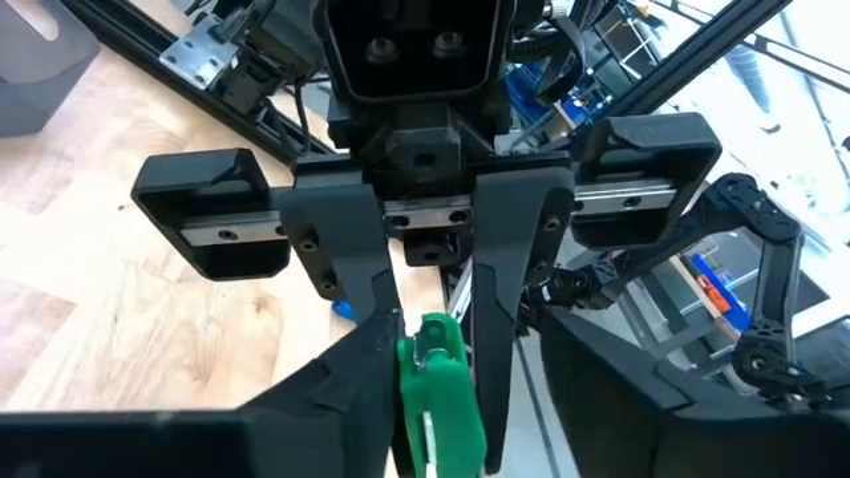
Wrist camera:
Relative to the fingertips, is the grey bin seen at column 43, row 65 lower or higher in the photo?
Higher

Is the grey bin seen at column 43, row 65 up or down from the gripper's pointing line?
Up

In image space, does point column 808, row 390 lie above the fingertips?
No

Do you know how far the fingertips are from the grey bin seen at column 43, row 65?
Approximately 35.8cm

